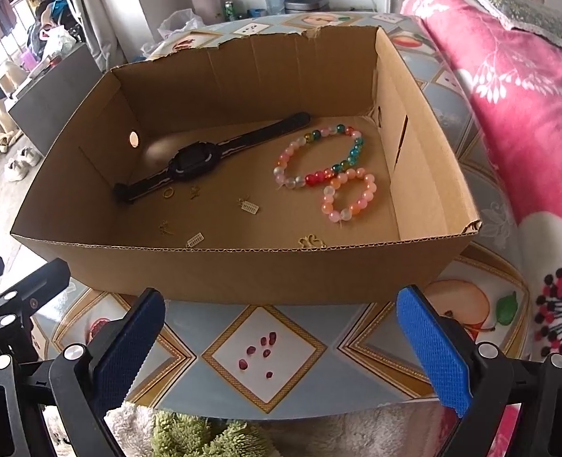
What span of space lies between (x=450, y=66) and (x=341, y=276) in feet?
1.564

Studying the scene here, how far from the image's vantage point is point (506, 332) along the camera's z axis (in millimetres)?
162

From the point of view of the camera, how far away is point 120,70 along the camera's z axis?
0.828 feet

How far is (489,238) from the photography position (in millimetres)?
203

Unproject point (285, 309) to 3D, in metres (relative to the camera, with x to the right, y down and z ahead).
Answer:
(0.003, 0.062, 0.215)

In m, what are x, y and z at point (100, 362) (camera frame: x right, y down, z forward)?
(-0.051, 0.039, 0.064)

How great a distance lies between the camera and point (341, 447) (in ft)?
0.642

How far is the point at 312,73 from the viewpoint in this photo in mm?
263

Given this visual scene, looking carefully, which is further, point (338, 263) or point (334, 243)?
point (334, 243)

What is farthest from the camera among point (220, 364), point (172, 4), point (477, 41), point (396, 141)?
point (172, 4)

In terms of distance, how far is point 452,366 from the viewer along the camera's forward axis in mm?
64

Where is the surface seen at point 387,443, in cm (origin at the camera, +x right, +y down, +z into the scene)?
(9.0, 18.5, 18.5)

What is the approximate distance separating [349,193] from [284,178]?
0.204 ft

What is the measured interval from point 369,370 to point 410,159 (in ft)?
0.502

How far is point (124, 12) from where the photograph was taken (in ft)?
3.983

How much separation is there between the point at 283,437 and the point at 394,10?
6.867 feet

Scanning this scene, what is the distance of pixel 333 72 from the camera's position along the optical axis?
261mm

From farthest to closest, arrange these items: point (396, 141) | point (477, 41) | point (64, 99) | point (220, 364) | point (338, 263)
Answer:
point (64, 99) > point (477, 41) > point (396, 141) > point (220, 364) > point (338, 263)

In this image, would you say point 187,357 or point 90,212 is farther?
point 90,212

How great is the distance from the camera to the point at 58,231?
199 mm

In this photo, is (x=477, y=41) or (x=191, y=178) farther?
(x=477, y=41)

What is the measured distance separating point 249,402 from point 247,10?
227.3 centimetres

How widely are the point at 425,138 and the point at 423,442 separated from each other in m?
0.244
